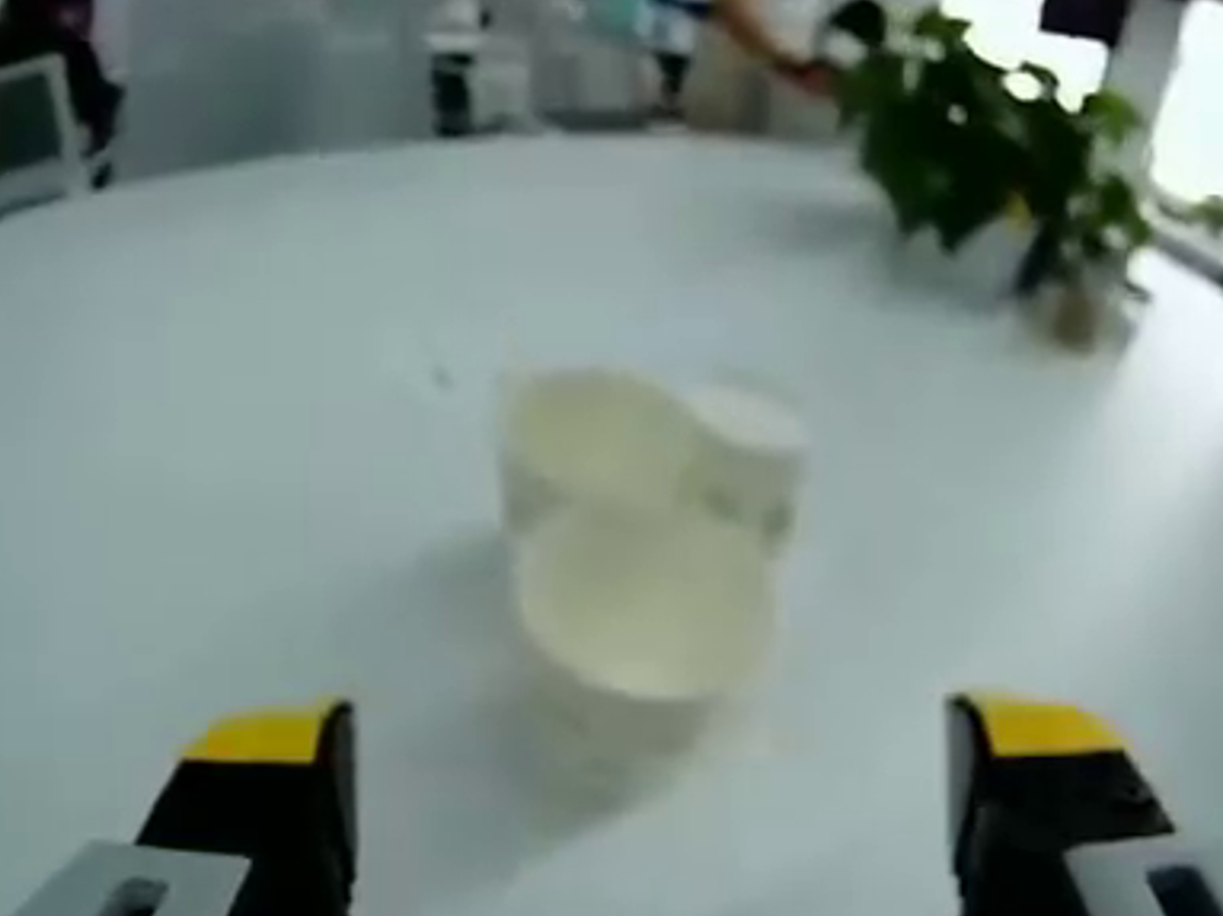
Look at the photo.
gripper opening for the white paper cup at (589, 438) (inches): 3
